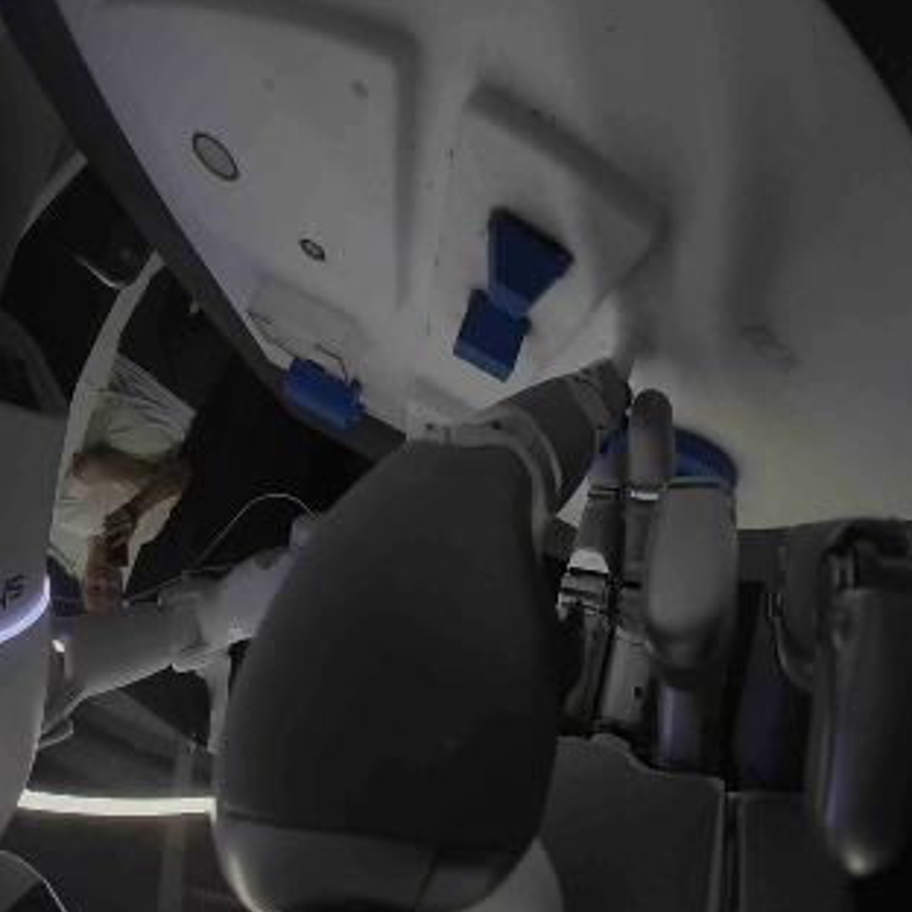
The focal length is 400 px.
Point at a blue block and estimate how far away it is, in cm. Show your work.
Pixel: (524, 264)
Edges: (490, 299), (536, 231)
Span in the image = sqrt((536 - 490)^2 + (299 - 231)^2) = 82 px
Actual span ≈ 2.0 cm
Distance = focal length * actual span / span in the image = 400 * 2.0 / 82 = 9.8 cm
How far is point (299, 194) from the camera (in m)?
0.116
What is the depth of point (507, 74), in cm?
7.0
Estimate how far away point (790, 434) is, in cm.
13.6
